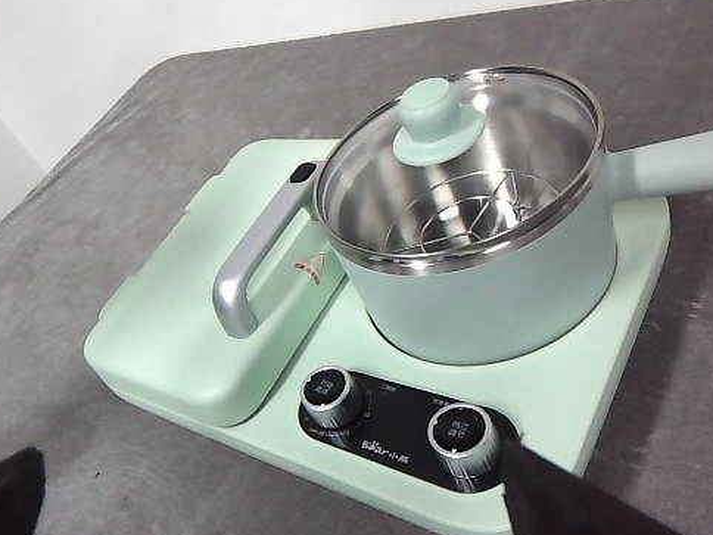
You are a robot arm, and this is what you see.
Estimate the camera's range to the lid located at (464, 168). Around 36.5 centimeters
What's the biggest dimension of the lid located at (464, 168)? Around 15.3 centimeters
